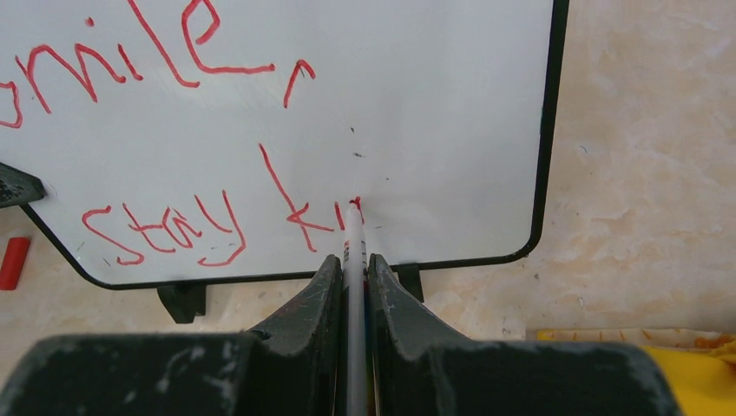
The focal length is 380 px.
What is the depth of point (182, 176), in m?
0.203
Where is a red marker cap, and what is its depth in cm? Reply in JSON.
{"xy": [19, 243], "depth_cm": 30.1}
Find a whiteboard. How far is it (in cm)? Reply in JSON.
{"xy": [207, 117], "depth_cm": 18.2}
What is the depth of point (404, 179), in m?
0.202
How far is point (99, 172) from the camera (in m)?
0.202
